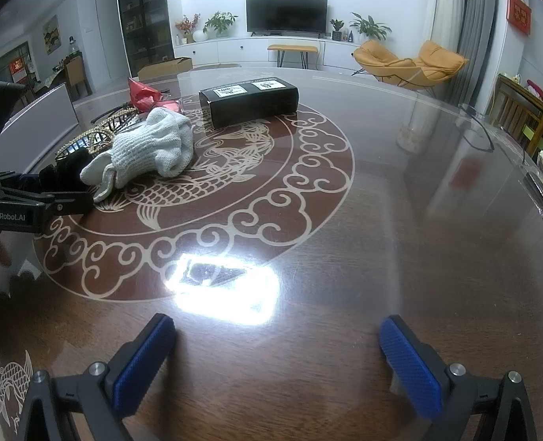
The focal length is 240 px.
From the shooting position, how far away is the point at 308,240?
0.467 feet

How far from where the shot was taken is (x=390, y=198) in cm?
16.9

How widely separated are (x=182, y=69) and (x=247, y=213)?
118.03 inches

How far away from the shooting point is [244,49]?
231.1 cm

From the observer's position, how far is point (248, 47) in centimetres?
228.4

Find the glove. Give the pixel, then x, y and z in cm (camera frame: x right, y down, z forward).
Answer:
(153, 150), at (-9.5, -5.9, 17.6)

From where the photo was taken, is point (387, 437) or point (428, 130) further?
point (428, 130)

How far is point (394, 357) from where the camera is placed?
0.263ft

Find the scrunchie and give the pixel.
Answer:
[70, 165]

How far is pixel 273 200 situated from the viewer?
16.6 cm

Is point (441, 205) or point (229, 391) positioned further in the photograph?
point (441, 205)

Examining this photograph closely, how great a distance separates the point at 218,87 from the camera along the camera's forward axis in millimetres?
249

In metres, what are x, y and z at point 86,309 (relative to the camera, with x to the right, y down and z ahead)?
(-0.115, 0.051, 0.110)

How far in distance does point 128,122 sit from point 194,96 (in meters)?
0.145

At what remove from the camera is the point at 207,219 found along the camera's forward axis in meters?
0.155

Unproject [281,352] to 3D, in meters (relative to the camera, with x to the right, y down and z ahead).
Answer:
(0.005, 0.060, 0.099)

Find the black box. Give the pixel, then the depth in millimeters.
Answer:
(250,100), 239 millimeters

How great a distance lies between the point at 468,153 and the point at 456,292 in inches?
9.45

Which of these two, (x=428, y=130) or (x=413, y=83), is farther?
(x=413, y=83)

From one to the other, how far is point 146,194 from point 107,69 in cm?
451.7
